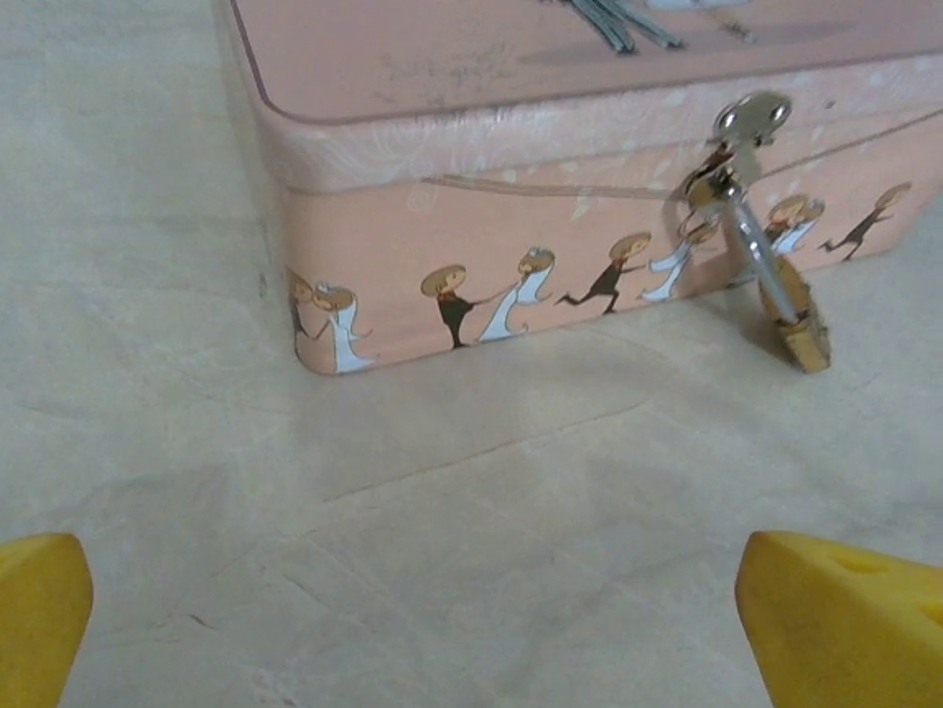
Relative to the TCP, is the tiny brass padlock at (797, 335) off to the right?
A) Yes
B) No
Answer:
A)
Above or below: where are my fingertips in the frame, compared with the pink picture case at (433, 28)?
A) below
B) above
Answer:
A)
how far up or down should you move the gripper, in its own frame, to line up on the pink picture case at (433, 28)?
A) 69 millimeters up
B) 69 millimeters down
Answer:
A)
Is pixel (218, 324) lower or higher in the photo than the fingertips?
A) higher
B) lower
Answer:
A)
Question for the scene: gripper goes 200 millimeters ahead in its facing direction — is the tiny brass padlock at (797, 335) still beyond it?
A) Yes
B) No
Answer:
B)
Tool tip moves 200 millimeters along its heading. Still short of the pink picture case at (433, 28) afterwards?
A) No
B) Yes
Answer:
A)
